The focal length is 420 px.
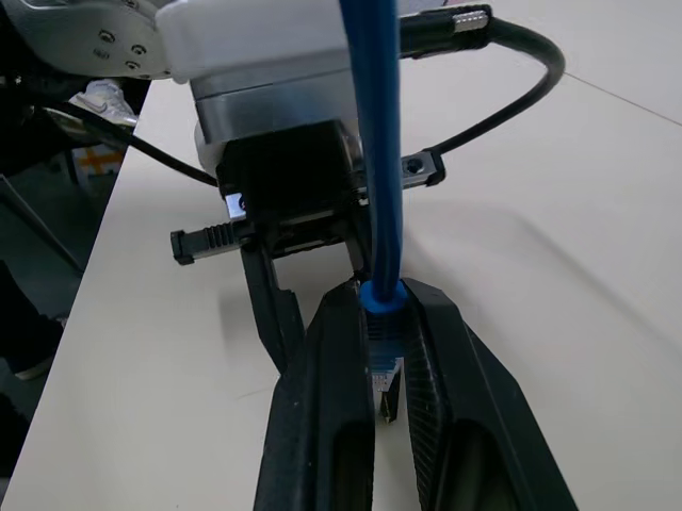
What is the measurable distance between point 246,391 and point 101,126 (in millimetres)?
147

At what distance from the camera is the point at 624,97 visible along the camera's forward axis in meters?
0.330

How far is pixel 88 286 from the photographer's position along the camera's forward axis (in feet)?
0.781

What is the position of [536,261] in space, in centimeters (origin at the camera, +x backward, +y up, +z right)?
(-21.8, -0.2, 10.5)

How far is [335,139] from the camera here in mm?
137

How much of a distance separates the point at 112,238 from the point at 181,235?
5.38 inches

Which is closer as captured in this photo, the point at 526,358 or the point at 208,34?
the point at 208,34

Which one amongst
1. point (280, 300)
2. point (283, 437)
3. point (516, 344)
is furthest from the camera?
point (516, 344)

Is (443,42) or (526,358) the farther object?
(526,358)

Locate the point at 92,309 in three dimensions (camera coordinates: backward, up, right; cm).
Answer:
(-22.5, -2.8, -13.1)

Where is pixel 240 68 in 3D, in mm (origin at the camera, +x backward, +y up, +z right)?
(-91, 41, -21)

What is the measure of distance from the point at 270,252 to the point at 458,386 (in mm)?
91

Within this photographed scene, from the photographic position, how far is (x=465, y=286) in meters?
0.211

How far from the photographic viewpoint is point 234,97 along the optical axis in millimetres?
96

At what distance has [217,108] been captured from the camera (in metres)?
0.097

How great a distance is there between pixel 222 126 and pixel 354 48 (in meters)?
0.056

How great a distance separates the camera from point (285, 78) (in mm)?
96

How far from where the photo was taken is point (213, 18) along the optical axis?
8.3 cm

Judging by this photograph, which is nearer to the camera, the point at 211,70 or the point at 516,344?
the point at 211,70

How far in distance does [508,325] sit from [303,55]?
0.503 feet

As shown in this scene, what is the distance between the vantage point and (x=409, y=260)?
0.225 m

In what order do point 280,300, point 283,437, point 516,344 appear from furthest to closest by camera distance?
point 516,344 > point 280,300 > point 283,437
